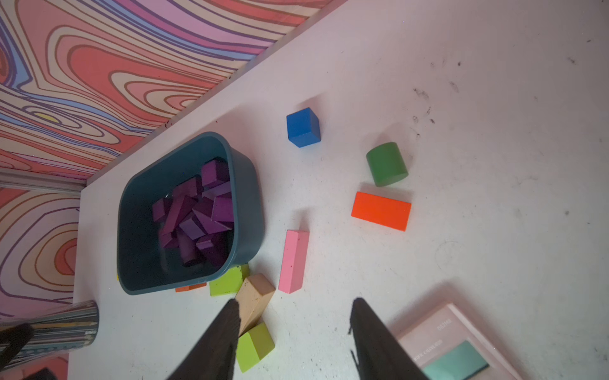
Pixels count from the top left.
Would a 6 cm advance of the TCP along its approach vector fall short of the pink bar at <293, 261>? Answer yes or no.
yes

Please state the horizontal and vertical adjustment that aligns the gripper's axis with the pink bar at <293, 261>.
left 0.002 m; down 0.077 m

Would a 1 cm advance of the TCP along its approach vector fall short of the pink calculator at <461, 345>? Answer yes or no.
yes

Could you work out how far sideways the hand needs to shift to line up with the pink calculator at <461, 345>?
right 0.127 m

